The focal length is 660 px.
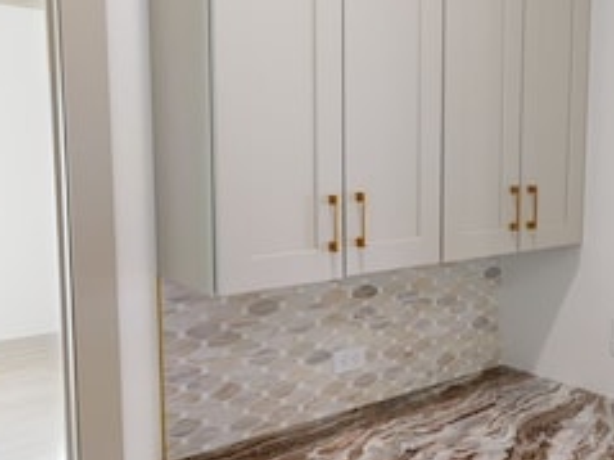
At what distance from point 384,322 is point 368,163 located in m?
0.63

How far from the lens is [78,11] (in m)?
1.39

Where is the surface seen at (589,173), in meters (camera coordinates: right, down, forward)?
(0.88, -0.18, 1.99)

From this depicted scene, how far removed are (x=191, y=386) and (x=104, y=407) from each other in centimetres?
21

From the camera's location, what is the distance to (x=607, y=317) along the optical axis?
1987 mm

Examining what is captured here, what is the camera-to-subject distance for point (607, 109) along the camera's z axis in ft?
6.31

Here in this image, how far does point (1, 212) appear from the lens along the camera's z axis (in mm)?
5291

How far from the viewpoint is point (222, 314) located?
1.65 metres

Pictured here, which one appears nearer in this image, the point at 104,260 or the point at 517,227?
the point at 104,260

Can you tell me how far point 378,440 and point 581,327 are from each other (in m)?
0.80

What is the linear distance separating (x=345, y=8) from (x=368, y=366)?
1.02 metres

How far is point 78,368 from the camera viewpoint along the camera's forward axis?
1461 millimetres

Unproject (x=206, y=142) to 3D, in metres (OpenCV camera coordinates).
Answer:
(-0.20, -0.17, 1.31)

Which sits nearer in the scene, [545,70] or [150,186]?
[150,186]

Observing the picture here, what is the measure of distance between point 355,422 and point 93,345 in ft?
2.49

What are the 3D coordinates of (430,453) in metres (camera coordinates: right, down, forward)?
(0.32, 0.56, 1.66)

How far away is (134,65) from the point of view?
1.49m

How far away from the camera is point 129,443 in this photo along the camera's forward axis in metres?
1.56

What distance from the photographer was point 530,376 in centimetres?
219

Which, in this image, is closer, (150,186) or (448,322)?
(150,186)

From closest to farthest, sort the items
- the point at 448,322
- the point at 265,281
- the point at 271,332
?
1. the point at 265,281
2. the point at 271,332
3. the point at 448,322

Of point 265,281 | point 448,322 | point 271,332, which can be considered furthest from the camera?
point 448,322

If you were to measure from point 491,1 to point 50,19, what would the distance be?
1.06 metres
